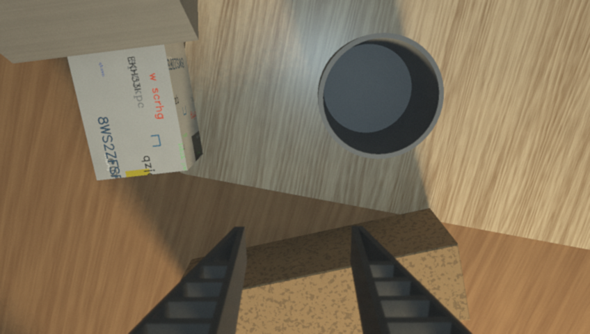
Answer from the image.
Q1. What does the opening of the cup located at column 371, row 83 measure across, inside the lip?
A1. 6 centimetres

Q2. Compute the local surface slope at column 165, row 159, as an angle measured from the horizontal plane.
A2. 0 degrees

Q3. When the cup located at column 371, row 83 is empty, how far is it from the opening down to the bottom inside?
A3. 5 centimetres

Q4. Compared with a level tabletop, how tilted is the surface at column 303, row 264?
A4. 90 degrees

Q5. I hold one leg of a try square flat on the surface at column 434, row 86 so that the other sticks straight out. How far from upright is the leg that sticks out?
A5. 89 degrees

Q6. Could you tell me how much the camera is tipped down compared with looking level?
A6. 75 degrees

